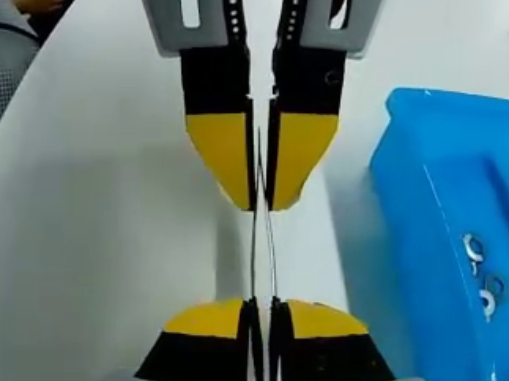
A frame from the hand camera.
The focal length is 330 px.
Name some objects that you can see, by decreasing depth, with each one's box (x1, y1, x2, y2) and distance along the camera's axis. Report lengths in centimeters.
- small metal ring: [463, 233, 485, 263]; 16.0 cm
- small metal ring: [484, 274, 506, 298]; 14.5 cm

